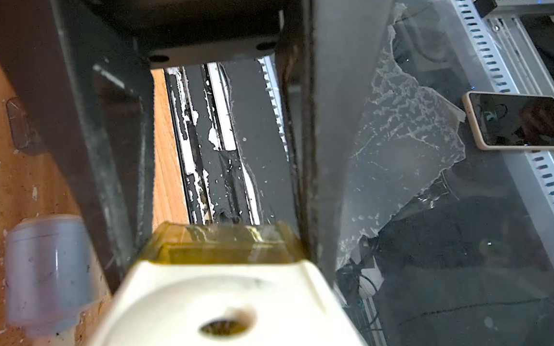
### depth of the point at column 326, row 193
about 0.084 m

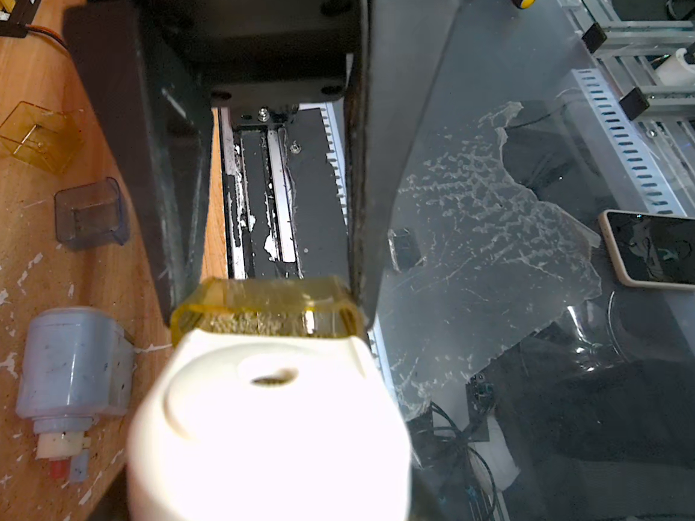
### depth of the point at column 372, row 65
about 0.091 m

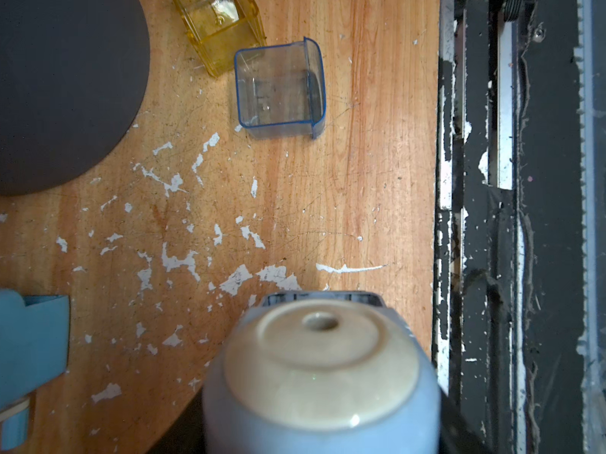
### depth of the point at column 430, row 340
about 0.184 m

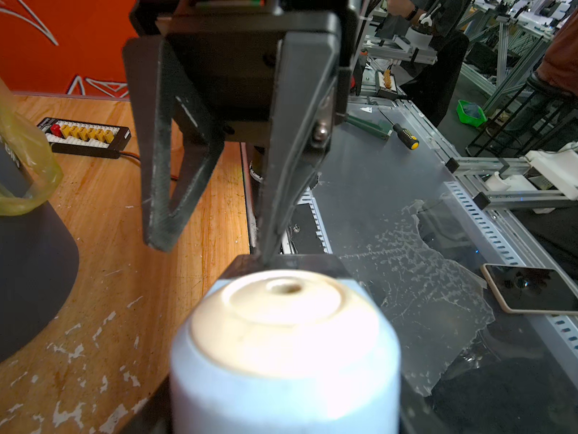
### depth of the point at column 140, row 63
about 0.098 m

